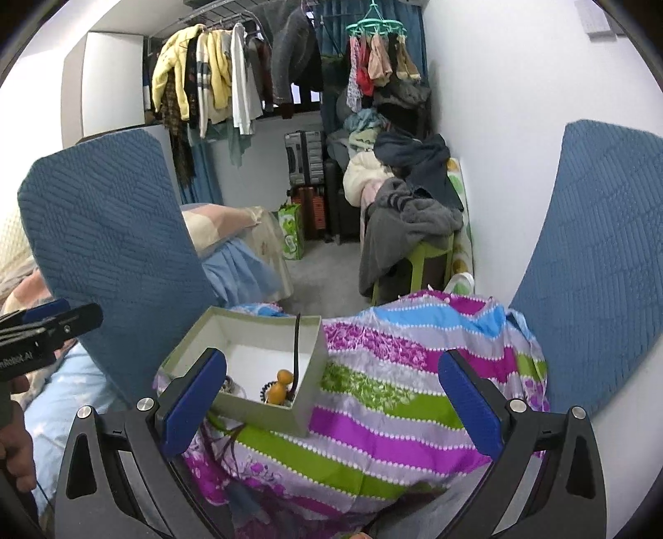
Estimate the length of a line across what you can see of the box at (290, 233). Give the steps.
Actual span ~ 37.9 cm
Edge pixels: (290, 204), (291, 259)
Span in the image = sqrt((291 - 290)**2 + (259 - 204)**2) = 55 px
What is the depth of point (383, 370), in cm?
45.0
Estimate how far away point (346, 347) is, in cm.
49.7
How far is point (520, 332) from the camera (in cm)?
40.9
